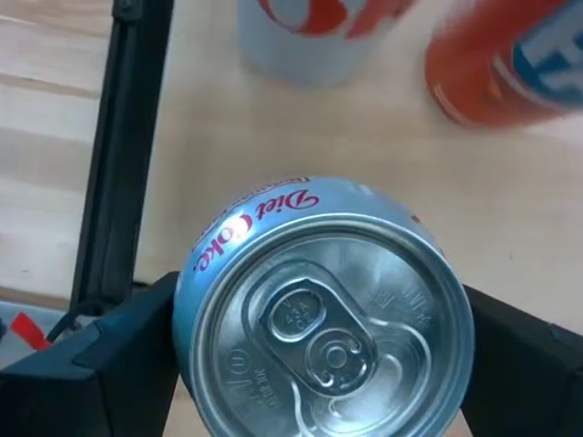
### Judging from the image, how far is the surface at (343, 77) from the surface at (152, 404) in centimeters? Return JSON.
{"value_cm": 15.9}

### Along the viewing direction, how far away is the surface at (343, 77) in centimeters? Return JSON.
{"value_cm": 18.6}

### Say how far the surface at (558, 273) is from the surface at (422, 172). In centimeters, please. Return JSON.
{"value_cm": 8.9}

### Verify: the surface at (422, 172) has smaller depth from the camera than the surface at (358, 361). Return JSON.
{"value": false}

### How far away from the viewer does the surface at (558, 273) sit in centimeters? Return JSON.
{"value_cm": 20.8}

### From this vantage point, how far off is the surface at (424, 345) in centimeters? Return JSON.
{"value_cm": 7.6}

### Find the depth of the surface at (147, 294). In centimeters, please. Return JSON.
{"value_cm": 8.7}

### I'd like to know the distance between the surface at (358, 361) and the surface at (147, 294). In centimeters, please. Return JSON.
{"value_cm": 4.8}

